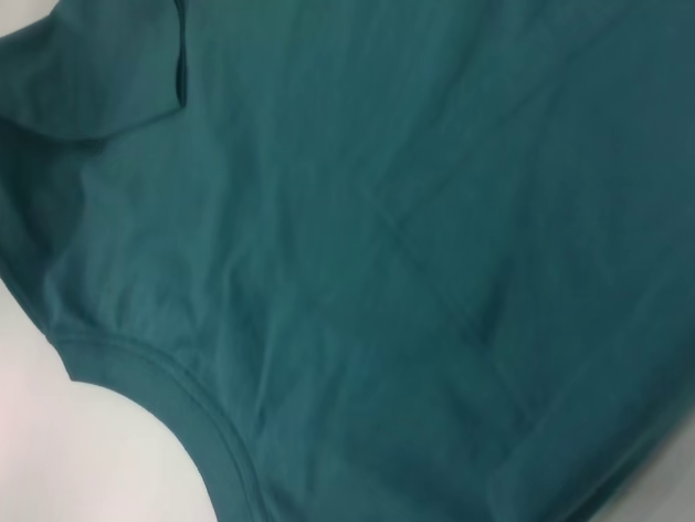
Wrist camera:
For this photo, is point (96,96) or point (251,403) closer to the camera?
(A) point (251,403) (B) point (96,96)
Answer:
(A)
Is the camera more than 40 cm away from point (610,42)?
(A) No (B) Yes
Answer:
(A)
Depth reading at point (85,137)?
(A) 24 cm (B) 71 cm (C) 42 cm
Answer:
(C)
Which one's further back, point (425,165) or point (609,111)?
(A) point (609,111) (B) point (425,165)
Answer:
(B)
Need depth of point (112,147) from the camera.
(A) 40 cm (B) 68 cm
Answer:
(A)
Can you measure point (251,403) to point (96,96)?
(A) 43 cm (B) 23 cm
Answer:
(B)
